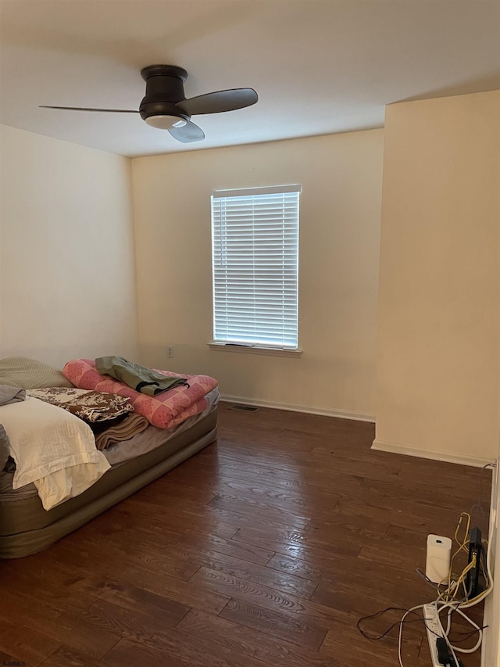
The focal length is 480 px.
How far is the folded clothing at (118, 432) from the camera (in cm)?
279.1
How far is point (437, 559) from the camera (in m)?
2.08
